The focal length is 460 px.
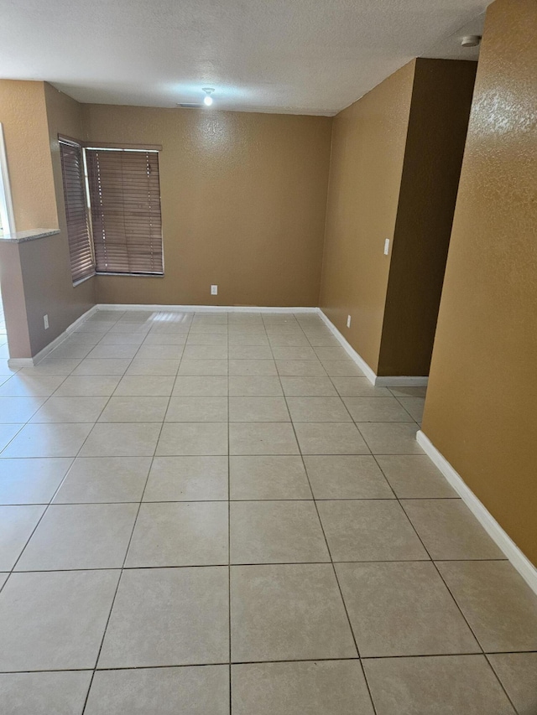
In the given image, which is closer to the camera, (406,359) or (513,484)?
(513,484)

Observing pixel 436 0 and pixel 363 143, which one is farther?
pixel 363 143

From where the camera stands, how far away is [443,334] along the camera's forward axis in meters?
2.58

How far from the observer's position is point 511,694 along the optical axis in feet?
4.61

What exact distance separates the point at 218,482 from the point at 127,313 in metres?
3.68

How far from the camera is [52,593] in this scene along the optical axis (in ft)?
5.57

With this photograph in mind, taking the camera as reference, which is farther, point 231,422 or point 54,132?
point 54,132

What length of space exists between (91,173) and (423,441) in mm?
4594

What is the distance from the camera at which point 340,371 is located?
397 centimetres

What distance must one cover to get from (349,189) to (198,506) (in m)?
3.47

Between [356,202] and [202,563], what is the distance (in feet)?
11.4

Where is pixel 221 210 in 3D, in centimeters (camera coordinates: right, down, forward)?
(-54, -172, 540)

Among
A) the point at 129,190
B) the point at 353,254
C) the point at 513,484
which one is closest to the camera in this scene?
the point at 513,484

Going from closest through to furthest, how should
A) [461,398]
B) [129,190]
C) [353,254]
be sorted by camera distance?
[461,398] < [353,254] < [129,190]

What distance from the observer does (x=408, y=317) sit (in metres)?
3.50

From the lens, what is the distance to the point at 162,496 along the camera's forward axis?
2.26m

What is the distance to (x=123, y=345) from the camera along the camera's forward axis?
4.41 meters

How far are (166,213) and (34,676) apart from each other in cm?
478

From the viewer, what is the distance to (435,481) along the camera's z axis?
97.3 inches

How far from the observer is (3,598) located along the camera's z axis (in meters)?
1.67

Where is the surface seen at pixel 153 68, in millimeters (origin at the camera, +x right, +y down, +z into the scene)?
(-843, -2131, 3398)

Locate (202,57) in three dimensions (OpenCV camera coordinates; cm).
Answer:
(-44, -201, 309)

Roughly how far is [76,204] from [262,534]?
4.28 m
